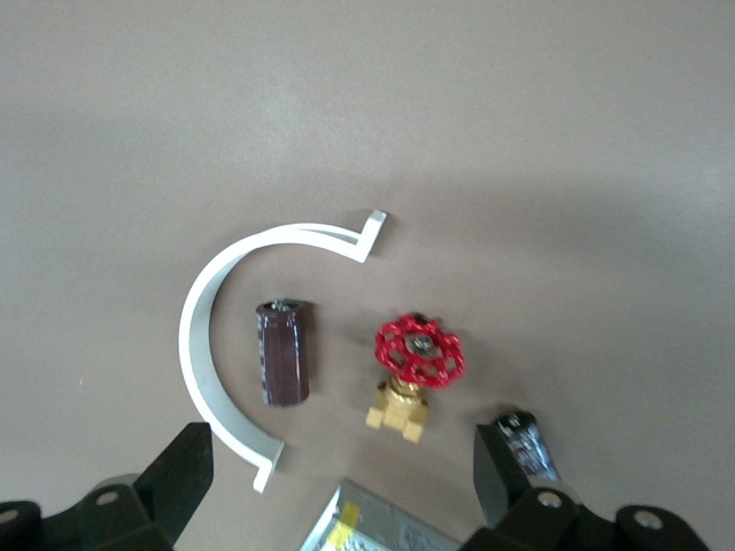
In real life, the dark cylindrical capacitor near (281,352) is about 65mm long.
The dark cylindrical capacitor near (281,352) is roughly 28mm across.
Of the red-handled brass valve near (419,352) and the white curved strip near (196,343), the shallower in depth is the red-handled brass valve.
